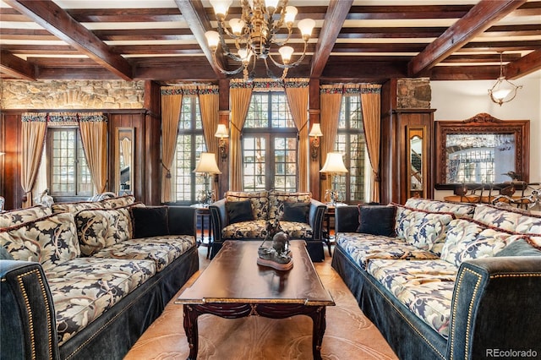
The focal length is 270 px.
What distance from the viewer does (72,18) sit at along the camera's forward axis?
11.1 ft

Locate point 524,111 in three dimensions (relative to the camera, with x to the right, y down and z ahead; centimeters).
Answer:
(486, -132, 523)

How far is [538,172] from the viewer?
205 inches

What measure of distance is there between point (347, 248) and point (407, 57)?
148 inches

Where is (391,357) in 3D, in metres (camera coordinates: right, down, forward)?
(0.77, 1.12, 1.73)

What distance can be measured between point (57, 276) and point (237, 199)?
95.7 inches

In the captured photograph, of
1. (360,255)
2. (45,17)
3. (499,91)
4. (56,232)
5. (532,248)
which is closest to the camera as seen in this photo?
(532,248)

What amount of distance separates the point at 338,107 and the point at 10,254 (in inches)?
198

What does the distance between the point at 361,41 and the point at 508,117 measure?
346 cm

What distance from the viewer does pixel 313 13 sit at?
331cm

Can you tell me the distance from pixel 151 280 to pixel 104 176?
3.77 m

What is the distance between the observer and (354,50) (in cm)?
432

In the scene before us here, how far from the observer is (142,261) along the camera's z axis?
84.5 inches

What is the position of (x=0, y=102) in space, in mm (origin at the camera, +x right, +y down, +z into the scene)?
(-5159, -1478, 5227)

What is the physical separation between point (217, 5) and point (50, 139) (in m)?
4.83

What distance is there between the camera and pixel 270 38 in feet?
8.13

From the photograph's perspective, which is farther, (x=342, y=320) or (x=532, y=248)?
(x=342, y=320)

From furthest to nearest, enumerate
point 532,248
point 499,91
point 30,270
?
point 499,91 → point 532,248 → point 30,270

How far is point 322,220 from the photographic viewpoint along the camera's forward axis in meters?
3.54

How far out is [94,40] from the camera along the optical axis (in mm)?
3807

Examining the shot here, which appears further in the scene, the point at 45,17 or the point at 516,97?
the point at 516,97

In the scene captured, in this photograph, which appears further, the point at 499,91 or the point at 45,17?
the point at 499,91

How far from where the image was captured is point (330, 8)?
309 centimetres
